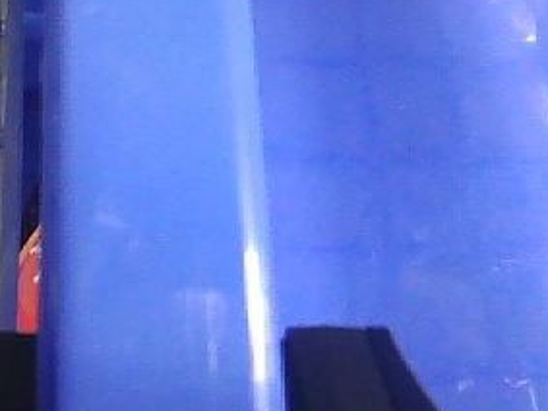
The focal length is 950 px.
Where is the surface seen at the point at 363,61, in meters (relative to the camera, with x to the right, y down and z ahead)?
(0.028, -0.045, 0.305)

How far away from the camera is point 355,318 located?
0.28m

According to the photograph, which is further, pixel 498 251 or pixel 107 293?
pixel 498 251

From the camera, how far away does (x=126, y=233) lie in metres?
0.08

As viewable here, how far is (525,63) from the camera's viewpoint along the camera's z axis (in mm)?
316

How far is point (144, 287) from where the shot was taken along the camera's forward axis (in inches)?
3.27

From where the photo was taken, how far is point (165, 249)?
0.08m

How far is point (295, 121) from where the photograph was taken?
29.5cm

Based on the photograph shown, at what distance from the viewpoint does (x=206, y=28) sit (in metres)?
0.09

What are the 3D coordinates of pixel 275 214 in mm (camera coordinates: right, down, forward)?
(0, 3, 286)

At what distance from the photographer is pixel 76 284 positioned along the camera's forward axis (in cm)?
8.2

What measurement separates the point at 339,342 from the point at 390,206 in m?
0.19

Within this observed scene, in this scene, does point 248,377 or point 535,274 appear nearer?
point 248,377

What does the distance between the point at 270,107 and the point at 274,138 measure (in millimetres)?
10

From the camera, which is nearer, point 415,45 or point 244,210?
point 244,210

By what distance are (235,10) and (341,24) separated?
0.723 feet

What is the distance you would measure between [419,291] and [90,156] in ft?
0.69

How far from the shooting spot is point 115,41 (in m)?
0.09

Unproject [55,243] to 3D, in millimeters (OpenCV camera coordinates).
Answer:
(-19, 3, 83)
